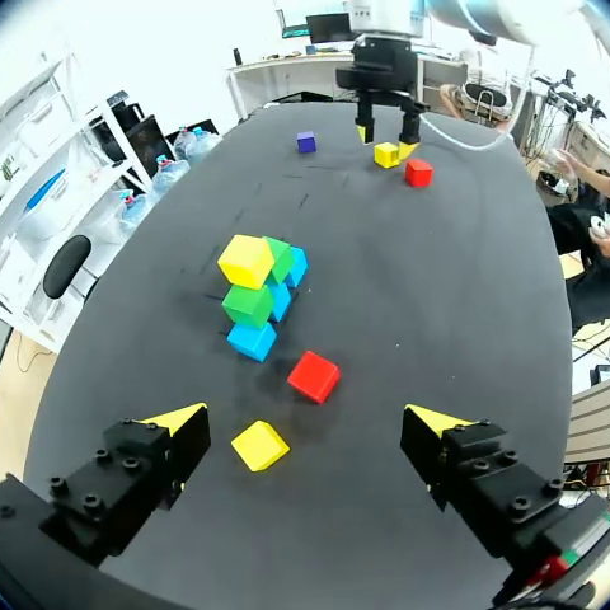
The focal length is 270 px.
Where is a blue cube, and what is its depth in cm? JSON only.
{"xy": [254, 342], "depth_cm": 22.7}
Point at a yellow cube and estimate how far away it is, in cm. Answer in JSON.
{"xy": [245, 261], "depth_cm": 19.5}
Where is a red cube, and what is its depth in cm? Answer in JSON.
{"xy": [315, 375], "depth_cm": 20.6}
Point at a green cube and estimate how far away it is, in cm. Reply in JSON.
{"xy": [248, 308], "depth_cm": 21.0}
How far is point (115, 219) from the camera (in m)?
1.149
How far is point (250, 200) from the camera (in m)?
0.374
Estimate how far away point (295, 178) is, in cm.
38.4
